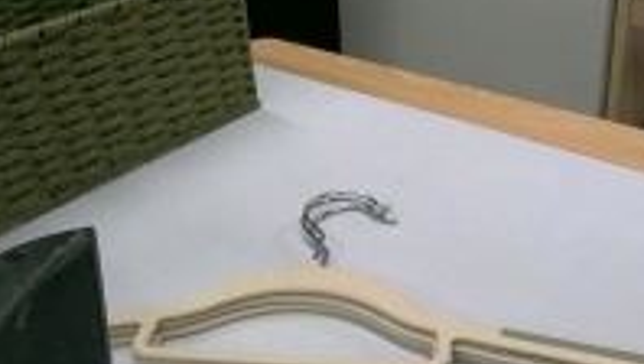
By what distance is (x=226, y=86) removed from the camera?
56.2 centimetres

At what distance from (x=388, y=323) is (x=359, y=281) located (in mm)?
33

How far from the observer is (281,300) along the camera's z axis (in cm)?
37.4

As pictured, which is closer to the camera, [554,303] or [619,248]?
[554,303]

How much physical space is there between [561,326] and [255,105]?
0.333 m

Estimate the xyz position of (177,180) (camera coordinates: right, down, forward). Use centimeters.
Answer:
(-10.2, -0.1, 50.8)

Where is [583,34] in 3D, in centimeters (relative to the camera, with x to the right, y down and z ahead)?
(56.4, -31.8, 150.0)

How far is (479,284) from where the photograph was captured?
0.372 meters

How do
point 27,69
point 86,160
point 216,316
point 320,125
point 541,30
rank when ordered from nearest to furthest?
point 216,316 → point 27,69 → point 86,160 → point 320,125 → point 541,30

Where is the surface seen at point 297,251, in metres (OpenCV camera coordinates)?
(-0.014, 0.042, 0.417)

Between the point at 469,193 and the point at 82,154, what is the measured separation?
0.865ft

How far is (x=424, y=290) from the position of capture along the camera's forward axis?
37.3cm

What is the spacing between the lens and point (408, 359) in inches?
12.98

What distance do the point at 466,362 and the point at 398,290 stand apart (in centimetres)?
6.1

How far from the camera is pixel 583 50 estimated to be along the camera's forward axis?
151.7 cm

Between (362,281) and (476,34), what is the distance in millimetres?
1392

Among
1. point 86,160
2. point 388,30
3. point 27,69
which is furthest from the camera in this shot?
point 388,30

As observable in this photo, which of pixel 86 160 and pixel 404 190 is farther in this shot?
pixel 86 160

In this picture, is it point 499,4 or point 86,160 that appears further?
point 499,4

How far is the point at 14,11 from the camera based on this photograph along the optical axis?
68.1cm

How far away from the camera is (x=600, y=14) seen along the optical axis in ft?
4.784

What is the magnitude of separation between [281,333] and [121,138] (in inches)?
8.82

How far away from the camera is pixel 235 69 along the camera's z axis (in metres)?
0.564
